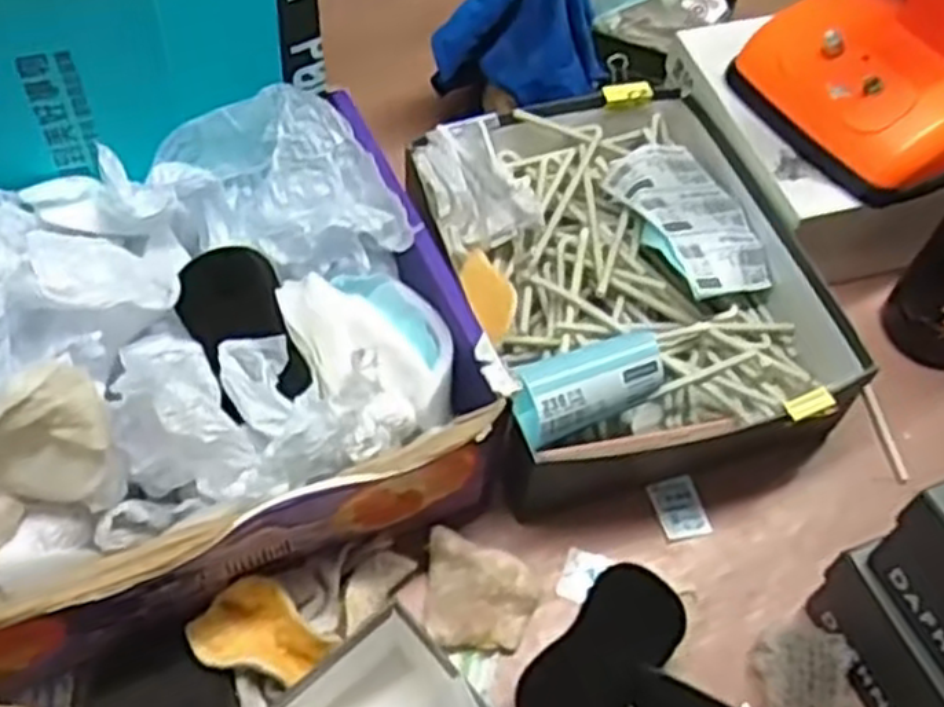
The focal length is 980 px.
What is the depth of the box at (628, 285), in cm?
76.1
